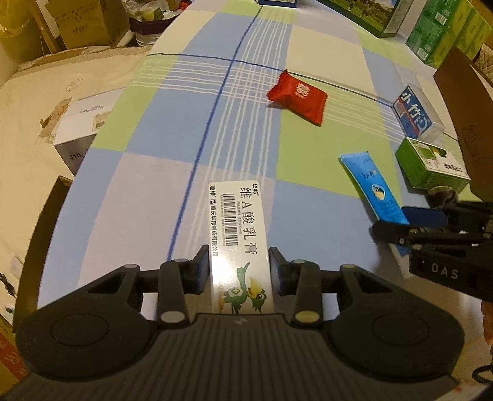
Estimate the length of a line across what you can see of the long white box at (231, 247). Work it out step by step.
Real span ≈ 3.5 cm
Edges: (210, 250), (266, 244)
Apparent span = √((266 - 210)² + (250 - 244)²) = 56 px
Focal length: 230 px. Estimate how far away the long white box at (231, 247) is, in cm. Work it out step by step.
Distance = focal length × real span / apparent span = 230 × 3.5 / 56 = 14.4 cm
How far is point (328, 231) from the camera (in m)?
0.19
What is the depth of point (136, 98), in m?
0.23
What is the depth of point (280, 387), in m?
0.04
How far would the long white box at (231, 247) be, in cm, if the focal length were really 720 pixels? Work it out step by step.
Distance = focal length × real span / apparent span = 720 × 3.5 / 56 = 45.0 cm
